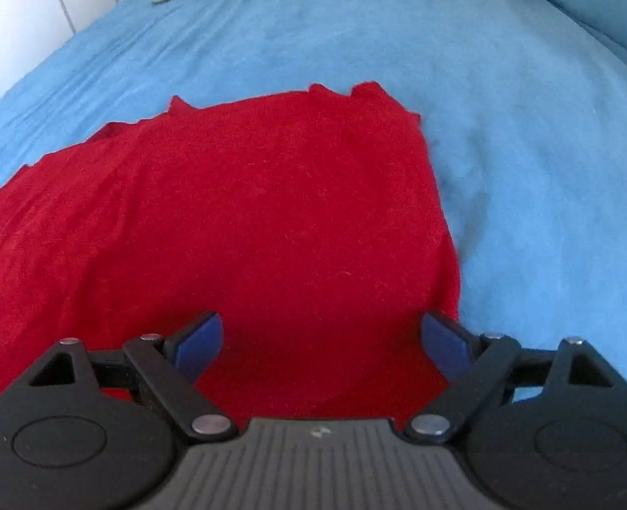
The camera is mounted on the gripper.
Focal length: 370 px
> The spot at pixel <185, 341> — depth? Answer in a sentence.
The photo places the spot at pixel <185, 341> at a depth of 10.2 centimeters.
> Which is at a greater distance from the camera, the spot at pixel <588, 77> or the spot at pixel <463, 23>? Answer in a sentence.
In this photo, of the spot at pixel <588, 77> and the spot at pixel <463, 23>, the more distant one is the spot at pixel <463, 23>.
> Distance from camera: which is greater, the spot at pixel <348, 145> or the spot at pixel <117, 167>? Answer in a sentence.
Of the spot at pixel <348, 145> and the spot at pixel <117, 167>, the more distant from the viewpoint is the spot at pixel <117, 167>.
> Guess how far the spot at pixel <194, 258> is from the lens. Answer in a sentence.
Measured from the camera, the spot at pixel <194, 258> is 16.6 centimeters away.
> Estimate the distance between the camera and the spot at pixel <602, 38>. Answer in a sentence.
The camera is separated from the spot at pixel <602, 38> by 24.6 centimeters.
